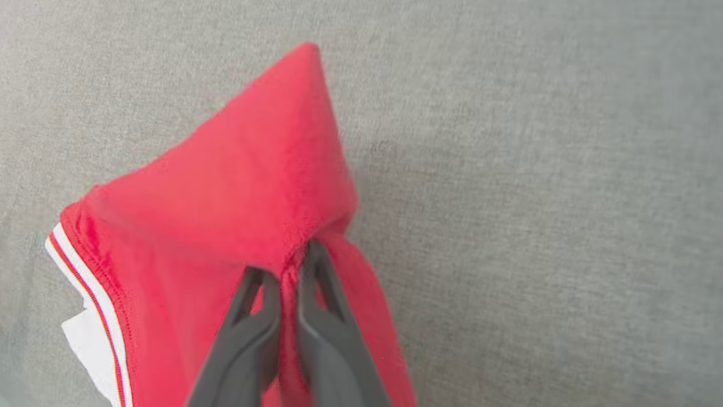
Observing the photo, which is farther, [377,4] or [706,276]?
[377,4]

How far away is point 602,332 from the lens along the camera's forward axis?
154 mm

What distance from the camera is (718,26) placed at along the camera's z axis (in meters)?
0.16

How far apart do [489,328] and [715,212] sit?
0.08 meters

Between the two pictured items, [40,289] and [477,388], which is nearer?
[477,388]

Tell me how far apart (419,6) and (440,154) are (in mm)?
71

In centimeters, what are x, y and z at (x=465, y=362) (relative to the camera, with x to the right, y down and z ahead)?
(3.5, 5.5, 16.7)

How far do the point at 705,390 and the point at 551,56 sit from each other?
116mm

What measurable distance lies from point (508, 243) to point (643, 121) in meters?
0.06

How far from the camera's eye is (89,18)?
30.8 cm

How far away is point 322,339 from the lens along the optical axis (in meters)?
0.07

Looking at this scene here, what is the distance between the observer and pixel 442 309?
6.75 inches

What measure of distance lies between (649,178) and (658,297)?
0.04 m

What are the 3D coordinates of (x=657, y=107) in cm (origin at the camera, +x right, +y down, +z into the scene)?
(9.6, -3.2, 16.0)

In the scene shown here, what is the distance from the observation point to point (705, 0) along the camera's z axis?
0.16 m

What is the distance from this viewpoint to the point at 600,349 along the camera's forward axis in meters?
0.15

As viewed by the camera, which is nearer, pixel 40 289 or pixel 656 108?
pixel 656 108

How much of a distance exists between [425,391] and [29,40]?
422 millimetres

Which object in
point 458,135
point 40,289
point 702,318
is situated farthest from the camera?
point 40,289

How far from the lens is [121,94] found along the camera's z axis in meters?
0.27

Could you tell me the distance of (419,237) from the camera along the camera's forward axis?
0.586 ft

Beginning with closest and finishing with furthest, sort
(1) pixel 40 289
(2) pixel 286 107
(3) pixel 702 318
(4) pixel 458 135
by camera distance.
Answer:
1. (2) pixel 286 107
2. (3) pixel 702 318
3. (4) pixel 458 135
4. (1) pixel 40 289

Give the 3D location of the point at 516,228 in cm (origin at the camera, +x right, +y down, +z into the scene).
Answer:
(5.3, 0.8, 16.7)
